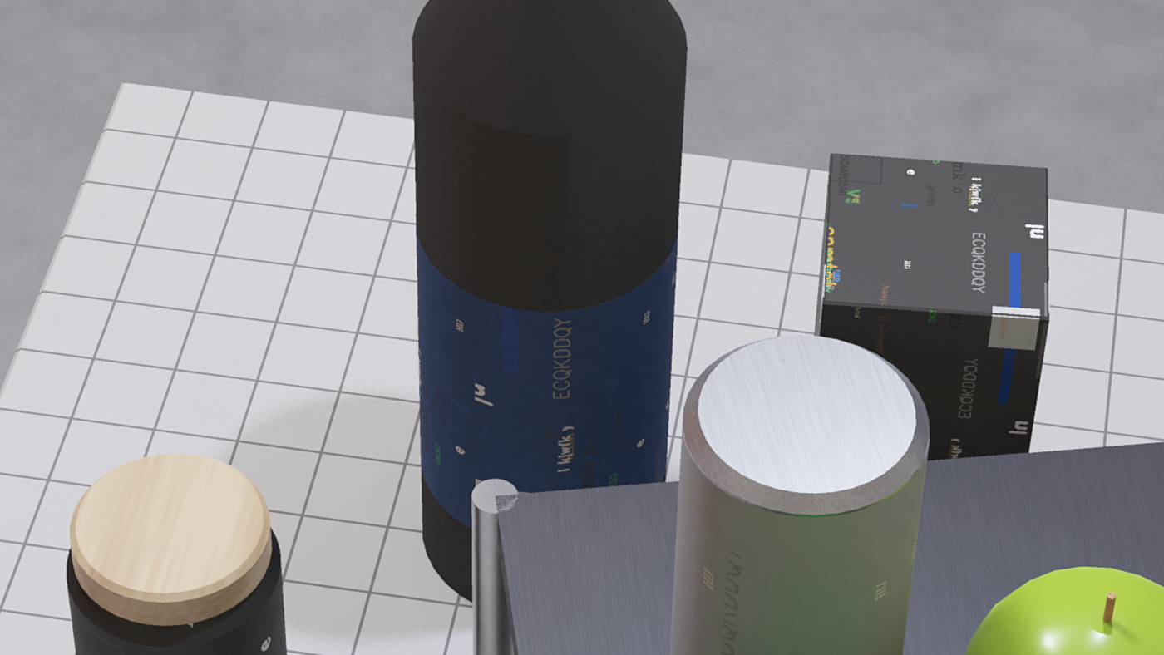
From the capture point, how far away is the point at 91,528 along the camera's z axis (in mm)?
1123

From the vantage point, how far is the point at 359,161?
1454 millimetres

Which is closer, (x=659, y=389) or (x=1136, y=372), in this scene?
(x=659, y=389)

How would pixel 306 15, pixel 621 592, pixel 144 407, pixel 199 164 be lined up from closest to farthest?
pixel 621 592 → pixel 144 407 → pixel 199 164 → pixel 306 15

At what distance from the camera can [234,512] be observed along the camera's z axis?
44.45 inches

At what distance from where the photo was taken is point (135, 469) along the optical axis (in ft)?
3.74

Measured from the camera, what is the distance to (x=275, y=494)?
1326mm

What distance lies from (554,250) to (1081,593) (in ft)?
0.80

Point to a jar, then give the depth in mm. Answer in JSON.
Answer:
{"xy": [175, 563], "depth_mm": 1114}

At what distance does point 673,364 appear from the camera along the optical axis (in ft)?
4.52

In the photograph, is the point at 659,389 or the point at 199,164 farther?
the point at 199,164

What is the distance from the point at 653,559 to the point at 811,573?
135 millimetres

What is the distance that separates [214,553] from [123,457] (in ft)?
0.75

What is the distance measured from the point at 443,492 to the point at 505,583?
0.18m

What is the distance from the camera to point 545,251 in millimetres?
1156

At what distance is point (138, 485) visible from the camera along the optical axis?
113.6 centimetres

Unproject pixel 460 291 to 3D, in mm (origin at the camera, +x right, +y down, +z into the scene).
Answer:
(-40, -12, 1183)

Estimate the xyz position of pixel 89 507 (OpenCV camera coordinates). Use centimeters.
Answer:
(-15.4, 5.6, 112.9)
